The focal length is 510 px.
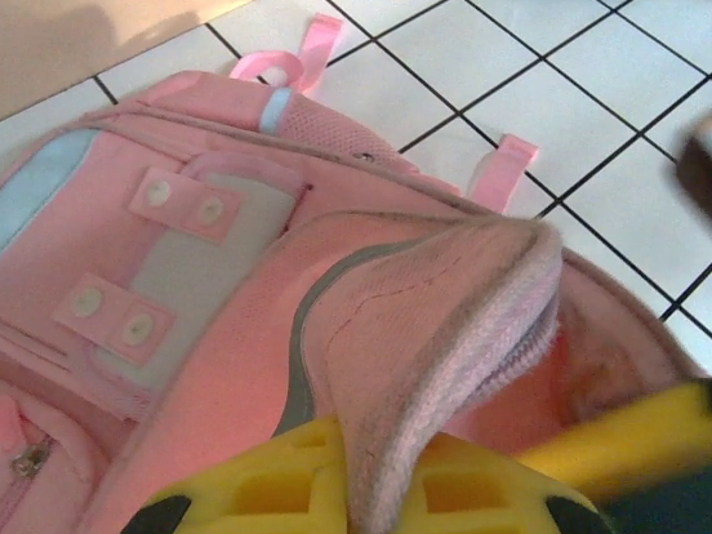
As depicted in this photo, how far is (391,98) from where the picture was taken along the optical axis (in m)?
0.391

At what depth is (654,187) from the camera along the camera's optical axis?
37.1cm

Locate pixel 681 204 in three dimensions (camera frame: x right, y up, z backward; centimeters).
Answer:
(23.4, 4.5, -36.6)

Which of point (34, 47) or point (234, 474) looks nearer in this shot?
point (234, 474)

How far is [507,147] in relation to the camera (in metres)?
0.377

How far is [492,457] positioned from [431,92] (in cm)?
36.4

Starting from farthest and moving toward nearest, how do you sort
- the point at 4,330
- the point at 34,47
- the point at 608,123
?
the point at 608,123 > the point at 34,47 > the point at 4,330

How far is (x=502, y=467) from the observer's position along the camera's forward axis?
7.2cm

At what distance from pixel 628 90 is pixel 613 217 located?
0.420 ft

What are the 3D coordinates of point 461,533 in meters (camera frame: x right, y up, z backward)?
(0.012, -0.031, -0.060)

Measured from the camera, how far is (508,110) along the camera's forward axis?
1.293ft

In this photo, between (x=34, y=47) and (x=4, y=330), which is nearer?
(x=4, y=330)

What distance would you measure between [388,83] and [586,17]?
200 mm

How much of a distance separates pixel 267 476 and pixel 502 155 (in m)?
0.344

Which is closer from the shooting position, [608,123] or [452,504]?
[452,504]

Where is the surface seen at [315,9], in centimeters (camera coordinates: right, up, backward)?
(-3.5, 22.0, -42.9)

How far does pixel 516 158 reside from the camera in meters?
0.373

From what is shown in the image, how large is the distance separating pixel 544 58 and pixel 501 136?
0.097 m

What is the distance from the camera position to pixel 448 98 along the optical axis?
0.396 meters

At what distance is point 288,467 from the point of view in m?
0.072

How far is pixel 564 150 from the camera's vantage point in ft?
1.248

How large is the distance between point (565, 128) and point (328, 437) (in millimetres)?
375

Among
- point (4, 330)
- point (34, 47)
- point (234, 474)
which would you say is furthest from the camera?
point (34, 47)
